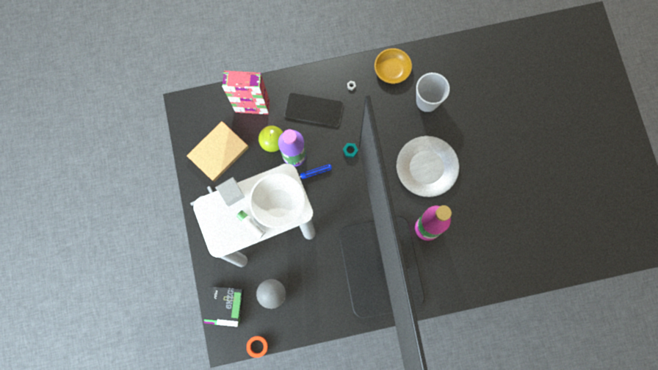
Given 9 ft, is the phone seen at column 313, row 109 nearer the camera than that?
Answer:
yes
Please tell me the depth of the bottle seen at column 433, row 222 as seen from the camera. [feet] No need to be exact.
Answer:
4 ft
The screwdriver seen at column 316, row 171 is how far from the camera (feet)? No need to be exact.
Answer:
5 ft
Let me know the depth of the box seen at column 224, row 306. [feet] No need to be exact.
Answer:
5 ft
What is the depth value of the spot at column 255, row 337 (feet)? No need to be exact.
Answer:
5 ft
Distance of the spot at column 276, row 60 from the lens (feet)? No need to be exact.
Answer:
7 ft
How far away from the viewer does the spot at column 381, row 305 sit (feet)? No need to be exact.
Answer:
5 ft
